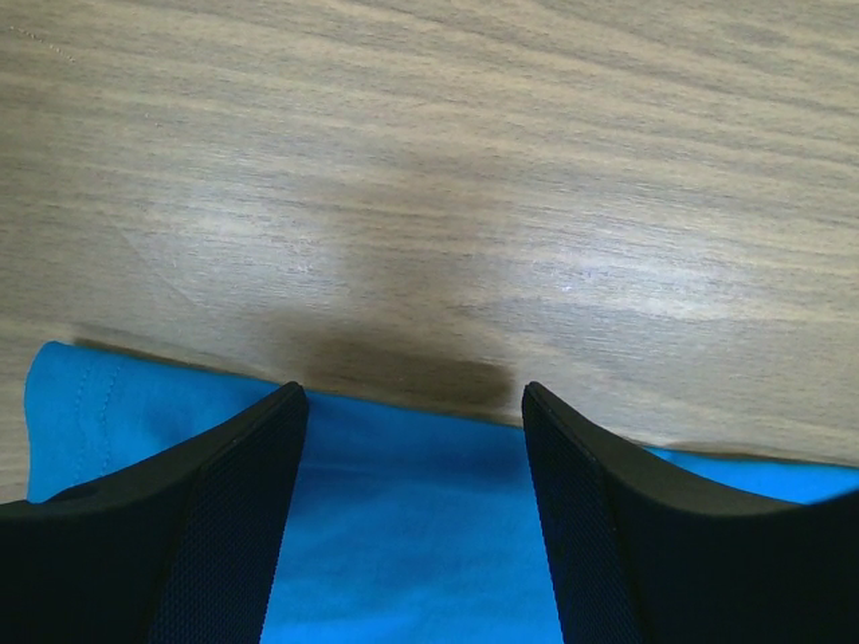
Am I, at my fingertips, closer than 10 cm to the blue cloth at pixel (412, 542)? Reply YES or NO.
YES
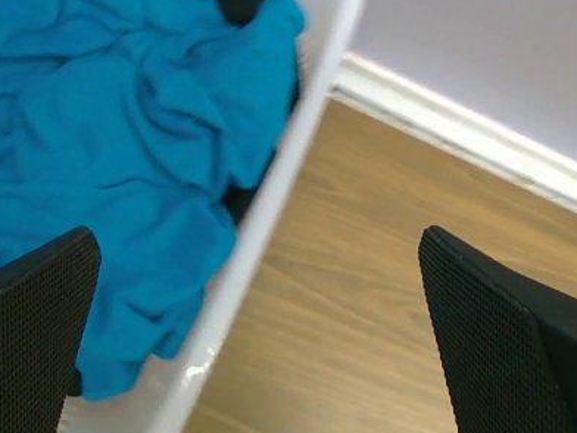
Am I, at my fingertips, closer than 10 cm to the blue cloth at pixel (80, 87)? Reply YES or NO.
NO
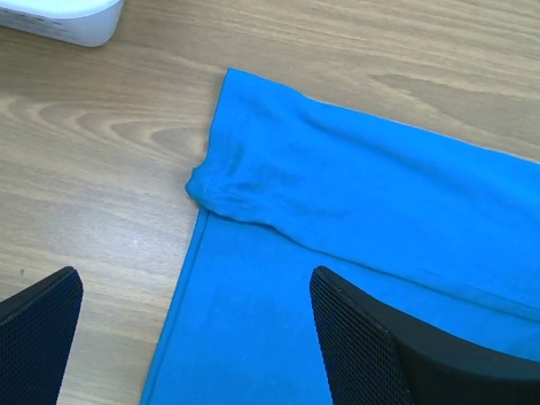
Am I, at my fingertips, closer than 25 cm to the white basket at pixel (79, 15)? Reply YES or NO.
YES
